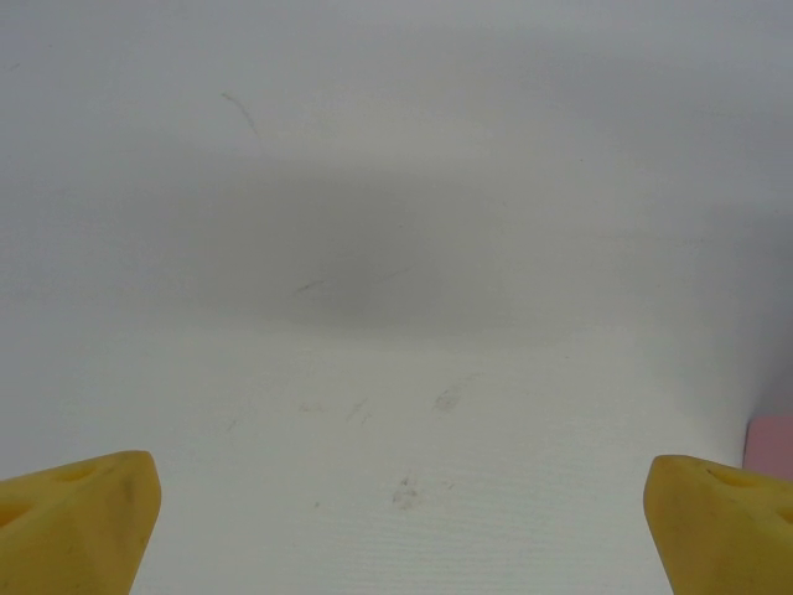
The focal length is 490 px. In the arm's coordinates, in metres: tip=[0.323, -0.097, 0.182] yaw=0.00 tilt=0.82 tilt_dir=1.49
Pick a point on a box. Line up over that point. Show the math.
Box: at (771, 440)
Spot straight below the gripper: (375, 478)
Error right in the image ≈ 0.215 m
Error up in the image ≈ 0.019 m
Image right, in the arm's axes = (cos(yaw), sin(yaw)) = (cos(0.00), sin(0.00)) = (1.000, 0.000)
Image up, in the arm's axes = (-sin(yaw), cos(yaw)) = (0.000, 1.000)
Move = error right × image right + error up × image up = 0.215 × (1.000, 0.000) + 0.019 × (0.000, 1.000) = (0.215, 0.019) m
New position = tip + move = (0.323, -0.097) + (0.215, 0.019) = (0.538, -0.078) m
Length of the move = √(0.215² + 0.019²) = 0.216 m
Lined up to begin with (within 0.02 m)? 0.216 ≥ 0.02, so no
